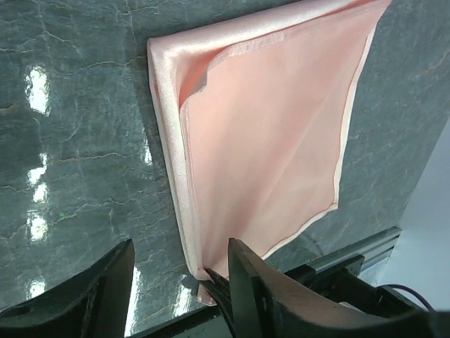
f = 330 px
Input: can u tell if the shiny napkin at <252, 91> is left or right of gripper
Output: Right.
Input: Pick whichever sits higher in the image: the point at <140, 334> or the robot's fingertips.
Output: The robot's fingertips.
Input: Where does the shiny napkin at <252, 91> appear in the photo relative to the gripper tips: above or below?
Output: Above.
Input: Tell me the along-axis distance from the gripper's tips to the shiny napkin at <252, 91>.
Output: About 14.6 centimetres.
